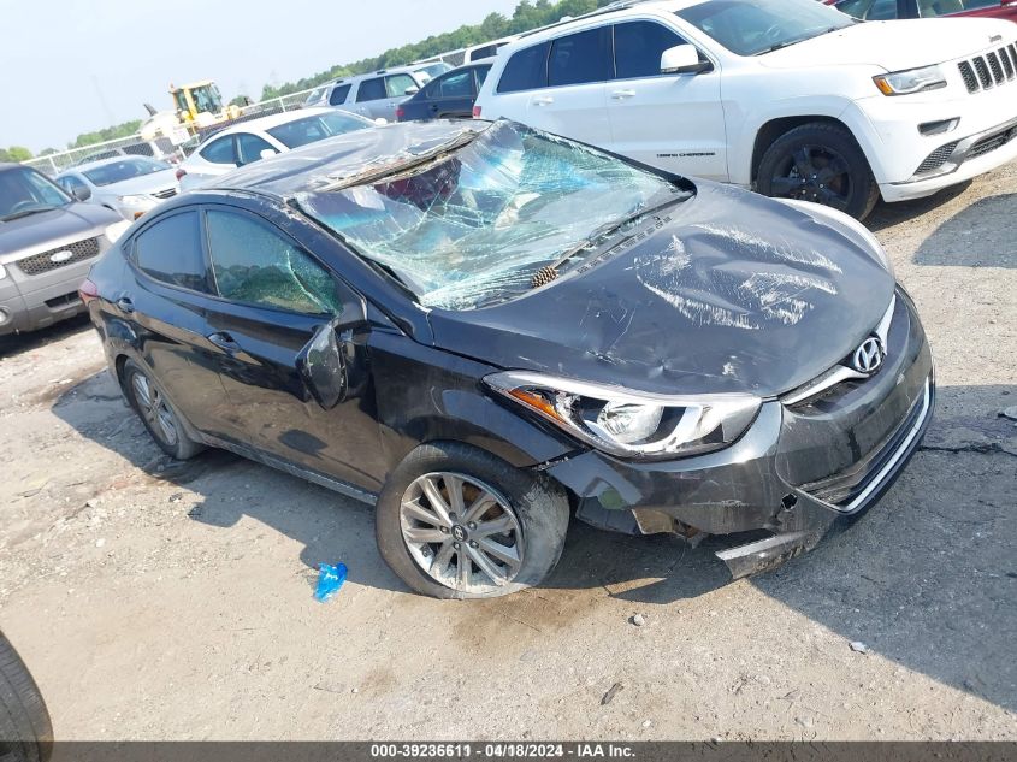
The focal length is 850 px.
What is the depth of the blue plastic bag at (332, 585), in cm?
371.1
